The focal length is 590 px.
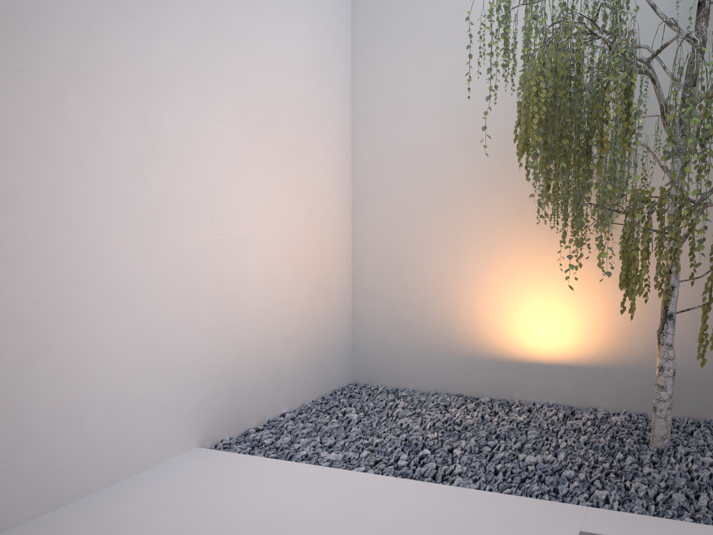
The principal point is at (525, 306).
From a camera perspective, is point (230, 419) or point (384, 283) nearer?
point (230, 419)

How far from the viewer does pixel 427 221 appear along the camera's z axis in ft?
13.8

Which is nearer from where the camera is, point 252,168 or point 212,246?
point 212,246

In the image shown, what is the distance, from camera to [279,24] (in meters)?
3.48

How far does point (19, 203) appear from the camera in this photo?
222 cm

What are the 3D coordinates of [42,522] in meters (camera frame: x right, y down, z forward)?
(-1.90, 0.86, 2.33)

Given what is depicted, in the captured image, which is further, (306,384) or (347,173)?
(347,173)

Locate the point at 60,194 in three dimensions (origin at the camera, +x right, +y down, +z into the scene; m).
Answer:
(-1.87, -0.46, 2.36)

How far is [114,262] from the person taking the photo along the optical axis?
2.60 metres

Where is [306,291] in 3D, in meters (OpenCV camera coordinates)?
(-1.44, -0.10, 3.92)

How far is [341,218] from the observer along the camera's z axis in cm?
424

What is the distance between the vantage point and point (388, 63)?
13.6 feet

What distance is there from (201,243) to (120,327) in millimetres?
597

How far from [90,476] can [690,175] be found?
137 inches

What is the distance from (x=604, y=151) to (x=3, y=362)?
7.89 ft

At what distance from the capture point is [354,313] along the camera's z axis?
446 centimetres

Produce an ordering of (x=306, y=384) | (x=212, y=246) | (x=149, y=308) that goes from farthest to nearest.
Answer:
(x=306, y=384)
(x=212, y=246)
(x=149, y=308)

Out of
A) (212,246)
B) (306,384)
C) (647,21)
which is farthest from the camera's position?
(306,384)

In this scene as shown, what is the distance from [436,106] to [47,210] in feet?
7.84

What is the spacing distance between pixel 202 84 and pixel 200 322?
122cm

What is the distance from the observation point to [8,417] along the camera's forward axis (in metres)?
2.24

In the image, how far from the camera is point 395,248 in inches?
169

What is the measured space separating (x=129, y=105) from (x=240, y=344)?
136 centimetres
